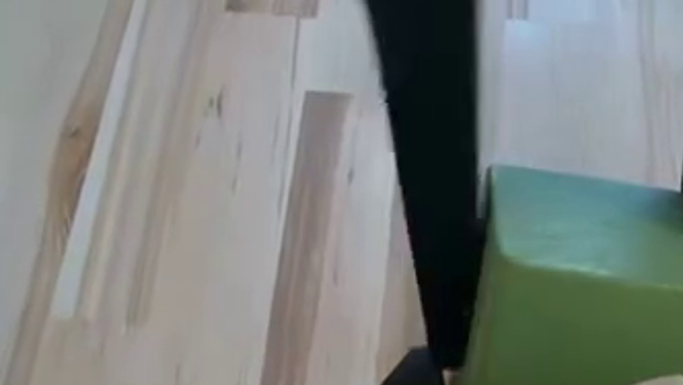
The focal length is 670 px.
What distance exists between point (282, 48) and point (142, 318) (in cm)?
13.5

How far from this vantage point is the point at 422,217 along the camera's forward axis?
8.2cm

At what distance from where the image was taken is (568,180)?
0.320 ft

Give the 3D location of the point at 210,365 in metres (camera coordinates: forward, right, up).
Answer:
(0.258, -0.050, -0.067)

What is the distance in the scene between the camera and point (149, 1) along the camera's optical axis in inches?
13.14

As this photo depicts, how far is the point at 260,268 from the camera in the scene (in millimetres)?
273

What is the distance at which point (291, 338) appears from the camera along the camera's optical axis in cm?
26.0

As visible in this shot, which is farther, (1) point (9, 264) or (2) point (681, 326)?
(1) point (9, 264)

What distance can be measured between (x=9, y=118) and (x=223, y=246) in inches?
4.53

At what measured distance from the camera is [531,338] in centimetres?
7.5

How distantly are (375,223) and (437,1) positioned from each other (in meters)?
0.209

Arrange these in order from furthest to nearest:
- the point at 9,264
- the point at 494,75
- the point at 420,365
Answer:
the point at 494,75 > the point at 9,264 > the point at 420,365

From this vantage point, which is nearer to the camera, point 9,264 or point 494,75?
point 9,264

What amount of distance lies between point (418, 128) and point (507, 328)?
0.025 metres

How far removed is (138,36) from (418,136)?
10.83 inches

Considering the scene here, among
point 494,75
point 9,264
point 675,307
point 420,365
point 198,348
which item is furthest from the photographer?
point 494,75

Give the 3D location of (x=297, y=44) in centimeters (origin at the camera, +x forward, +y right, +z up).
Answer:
(31.8, -1.9, 6.7)

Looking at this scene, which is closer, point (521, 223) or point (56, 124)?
point (521, 223)

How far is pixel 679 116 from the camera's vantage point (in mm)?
288

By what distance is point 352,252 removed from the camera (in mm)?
273

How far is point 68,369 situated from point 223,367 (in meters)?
0.059

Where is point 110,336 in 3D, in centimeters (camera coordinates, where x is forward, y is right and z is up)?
(26.6, -9.0, -5.7)

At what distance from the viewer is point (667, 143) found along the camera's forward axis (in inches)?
11.16
